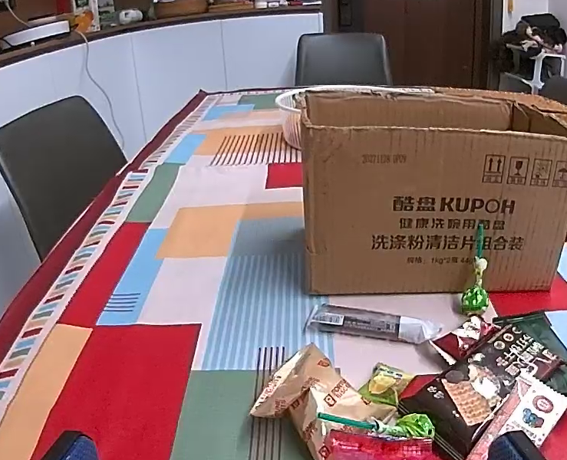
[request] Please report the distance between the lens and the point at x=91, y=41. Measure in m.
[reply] About 1.63 metres.
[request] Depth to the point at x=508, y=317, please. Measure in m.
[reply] About 0.35 metres.
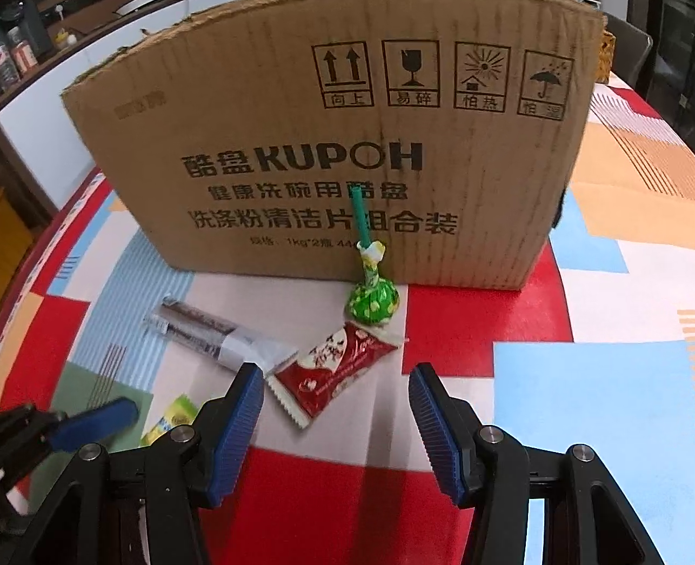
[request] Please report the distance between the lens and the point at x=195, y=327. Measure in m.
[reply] About 0.17 metres.
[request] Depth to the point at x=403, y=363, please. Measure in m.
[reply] About 0.16 metres.
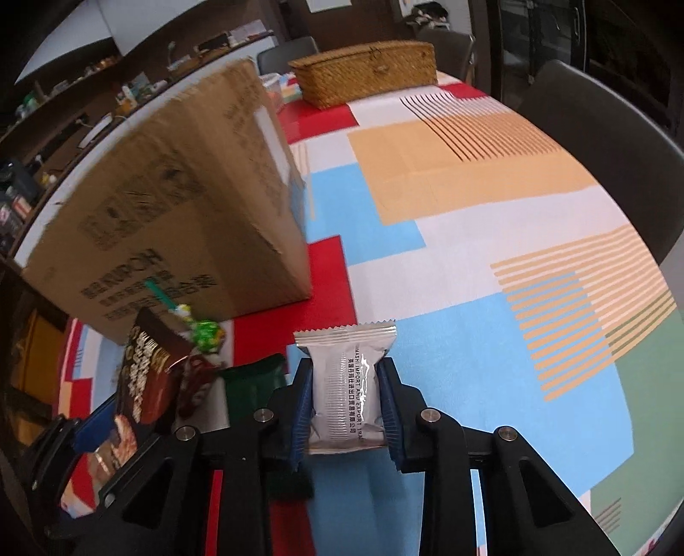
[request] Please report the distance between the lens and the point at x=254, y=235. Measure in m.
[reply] About 0.12 metres.
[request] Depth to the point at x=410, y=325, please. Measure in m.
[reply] About 0.16 metres.
